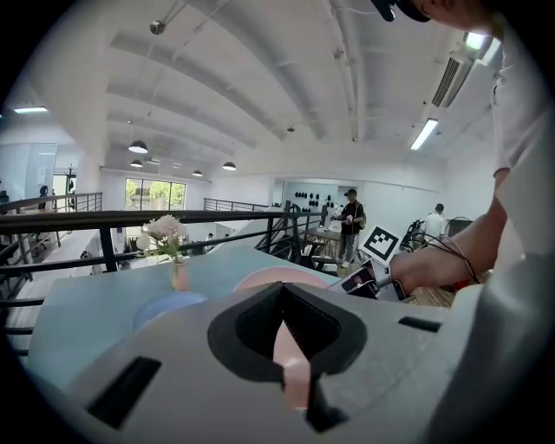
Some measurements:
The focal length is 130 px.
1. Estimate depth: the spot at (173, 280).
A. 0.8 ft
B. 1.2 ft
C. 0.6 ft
B.
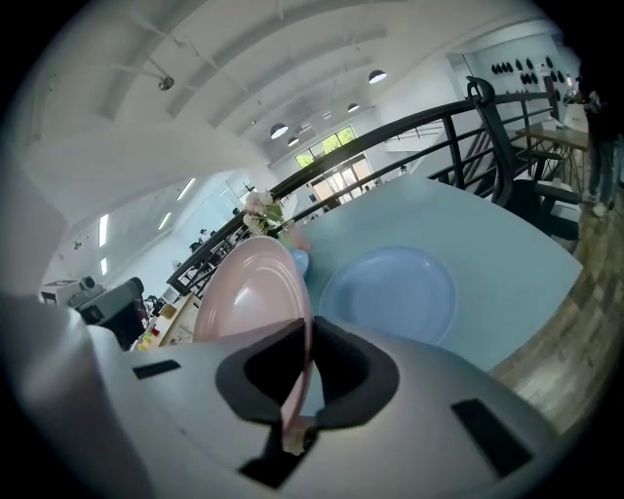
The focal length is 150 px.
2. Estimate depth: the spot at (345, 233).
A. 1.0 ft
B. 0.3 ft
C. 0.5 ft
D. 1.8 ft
D.
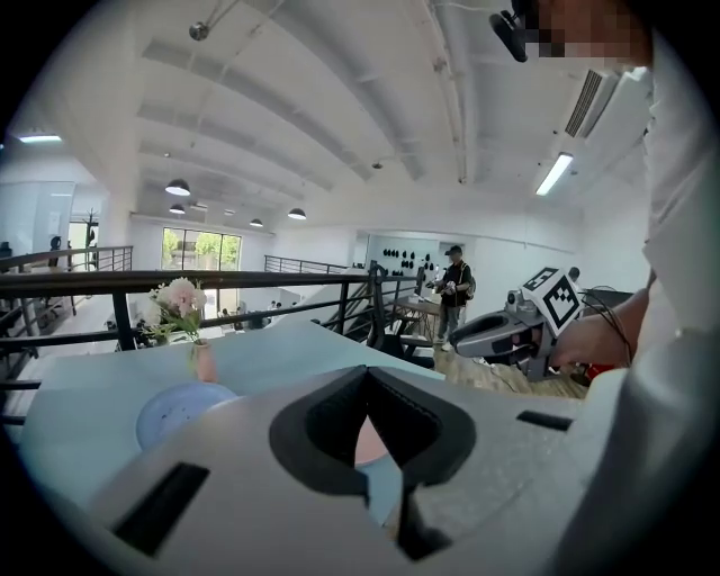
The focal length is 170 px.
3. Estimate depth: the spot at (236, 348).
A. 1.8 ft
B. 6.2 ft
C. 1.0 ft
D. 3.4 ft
A.
